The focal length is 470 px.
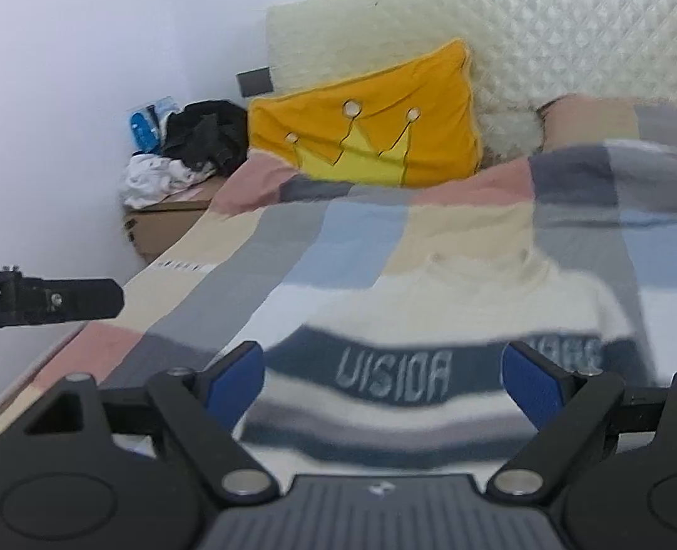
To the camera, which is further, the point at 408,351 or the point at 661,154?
the point at 661,154

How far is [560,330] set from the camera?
468 mm

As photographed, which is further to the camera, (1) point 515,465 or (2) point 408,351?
(2) point 408,351

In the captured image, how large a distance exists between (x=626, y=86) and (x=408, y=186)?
1.967 ft

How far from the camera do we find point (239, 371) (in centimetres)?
11.5

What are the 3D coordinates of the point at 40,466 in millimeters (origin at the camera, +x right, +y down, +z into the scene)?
(-46, 30, 56)

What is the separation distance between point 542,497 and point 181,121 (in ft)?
5.194

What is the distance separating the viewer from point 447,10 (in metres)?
1.014

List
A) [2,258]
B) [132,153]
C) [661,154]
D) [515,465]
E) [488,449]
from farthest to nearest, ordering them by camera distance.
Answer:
[132,153] → [2,258] → [661,154] → [488,449] → [515,465]

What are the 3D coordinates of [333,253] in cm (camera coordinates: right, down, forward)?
(-1.0, -3.8, 84.5)

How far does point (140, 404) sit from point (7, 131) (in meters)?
1.396

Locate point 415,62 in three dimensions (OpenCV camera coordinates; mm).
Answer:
(178, -510, 1034)

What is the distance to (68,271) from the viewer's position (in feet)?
4.155

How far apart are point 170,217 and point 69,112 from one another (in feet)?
1.592

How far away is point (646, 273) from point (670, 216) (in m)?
0.196

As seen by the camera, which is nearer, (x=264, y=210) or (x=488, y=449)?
(x=488, y=449)

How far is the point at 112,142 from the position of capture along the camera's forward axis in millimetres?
1379

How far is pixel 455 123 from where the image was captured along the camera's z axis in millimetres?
1027

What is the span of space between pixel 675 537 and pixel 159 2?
6.146ft

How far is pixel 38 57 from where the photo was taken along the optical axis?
42.89 inches

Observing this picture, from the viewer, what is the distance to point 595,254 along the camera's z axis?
65.4 centimetres

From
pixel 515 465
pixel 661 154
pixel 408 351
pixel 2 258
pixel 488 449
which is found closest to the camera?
pixel 515 465

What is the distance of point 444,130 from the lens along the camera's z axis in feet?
3.373
